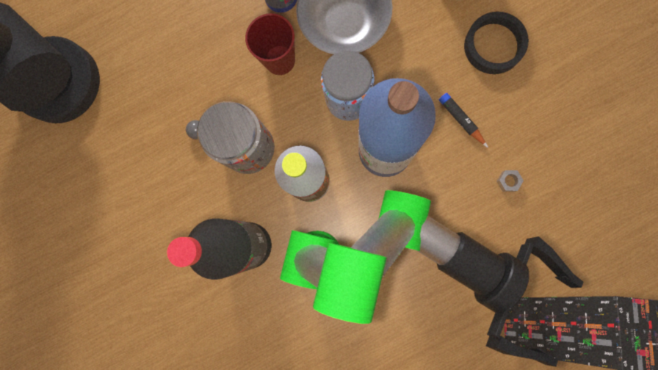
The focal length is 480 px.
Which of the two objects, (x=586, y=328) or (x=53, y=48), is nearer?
(x=586, y=328)

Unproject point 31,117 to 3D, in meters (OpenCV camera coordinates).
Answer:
(-0.512, -0.116, 0.829)

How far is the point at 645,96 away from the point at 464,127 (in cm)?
29.5

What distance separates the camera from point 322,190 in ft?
2.375

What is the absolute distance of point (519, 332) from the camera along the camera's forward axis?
672mm

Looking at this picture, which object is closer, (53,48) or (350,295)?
(350,295)

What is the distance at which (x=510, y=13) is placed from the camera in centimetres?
79.9

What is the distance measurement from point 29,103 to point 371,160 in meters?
0.518

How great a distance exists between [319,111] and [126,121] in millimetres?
330

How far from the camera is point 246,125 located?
66.0cm

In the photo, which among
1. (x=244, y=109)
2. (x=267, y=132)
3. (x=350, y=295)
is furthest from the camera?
(x=267, y=132)

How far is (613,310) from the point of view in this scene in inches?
20.82

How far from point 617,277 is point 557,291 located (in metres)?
0.096

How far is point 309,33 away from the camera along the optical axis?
31.06 inches

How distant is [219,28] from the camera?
826 millimetres

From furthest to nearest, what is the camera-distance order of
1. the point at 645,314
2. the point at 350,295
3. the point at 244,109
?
the point at 244,109
the point at 645,314
the point at 350,295

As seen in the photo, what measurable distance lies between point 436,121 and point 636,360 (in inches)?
16.83

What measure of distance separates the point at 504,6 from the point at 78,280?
841 millimetres

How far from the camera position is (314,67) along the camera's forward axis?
0.809 meters

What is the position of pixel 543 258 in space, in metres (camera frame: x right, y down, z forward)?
(0.283, 0.096, 0.635)

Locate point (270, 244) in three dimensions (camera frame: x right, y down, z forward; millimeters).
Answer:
(-94, 96, 773)

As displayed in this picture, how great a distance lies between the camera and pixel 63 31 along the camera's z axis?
2.764 feet

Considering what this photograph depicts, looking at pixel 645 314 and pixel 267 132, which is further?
pixel 267 132
